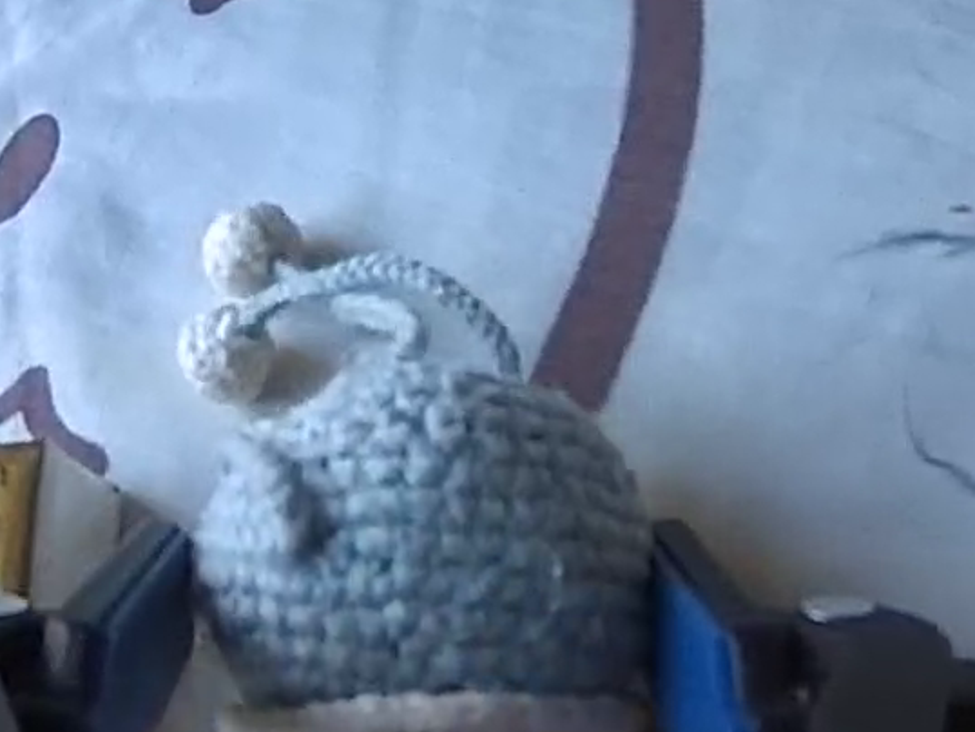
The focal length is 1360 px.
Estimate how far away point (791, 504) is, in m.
0.176
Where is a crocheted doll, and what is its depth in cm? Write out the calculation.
Position in the image: (419, 551)
Endpoints: (198, 567), (648, 532)
Span in the image = sqrt((648 - 198)^2 + (567 - 532)^2) = 451 px
True span ≈ 4.3 cm
Depth = focal length * true span / span in the image = 1360 * 4.3 / 451 = 13.0 cm
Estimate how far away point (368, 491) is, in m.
0.123
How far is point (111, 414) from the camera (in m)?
0.206
